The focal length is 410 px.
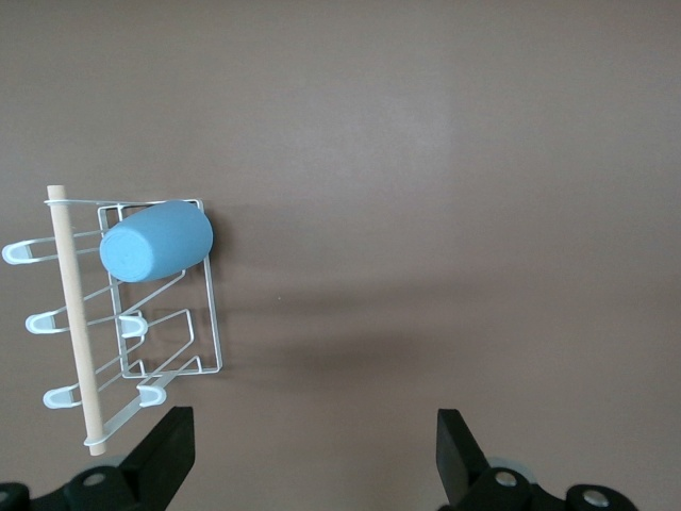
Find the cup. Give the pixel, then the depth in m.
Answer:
[155,241], 0.388 m

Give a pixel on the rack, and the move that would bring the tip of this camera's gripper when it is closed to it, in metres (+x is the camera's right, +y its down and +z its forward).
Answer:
(208, 320), offset (-0.170, 0.019, 0.383)

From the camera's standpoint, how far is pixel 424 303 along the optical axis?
21.08 inches

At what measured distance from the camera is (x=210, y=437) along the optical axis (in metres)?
0.571

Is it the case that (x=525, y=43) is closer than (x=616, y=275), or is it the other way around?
(x=525, y=43)

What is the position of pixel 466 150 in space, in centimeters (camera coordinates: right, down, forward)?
(15.1, -13.5, 50.7)

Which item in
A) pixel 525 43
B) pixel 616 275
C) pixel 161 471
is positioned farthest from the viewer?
pixel 616 275

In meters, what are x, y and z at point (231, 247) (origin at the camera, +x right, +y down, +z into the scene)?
(-0.145, -0.016, 0.532)

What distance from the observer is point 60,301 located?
54.9 centimetres

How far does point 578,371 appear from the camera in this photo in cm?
54.2

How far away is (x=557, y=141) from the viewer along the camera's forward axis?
1.647 feet

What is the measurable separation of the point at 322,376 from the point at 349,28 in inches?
17.31

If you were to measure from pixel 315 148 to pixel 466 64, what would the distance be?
208 millimetres

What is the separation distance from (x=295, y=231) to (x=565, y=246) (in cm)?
34.4

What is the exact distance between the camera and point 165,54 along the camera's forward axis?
501 mm

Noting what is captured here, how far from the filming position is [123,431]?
0.575m

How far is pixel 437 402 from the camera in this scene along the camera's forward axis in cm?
55.4

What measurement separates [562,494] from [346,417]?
318 mm

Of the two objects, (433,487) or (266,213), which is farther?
(433,487)
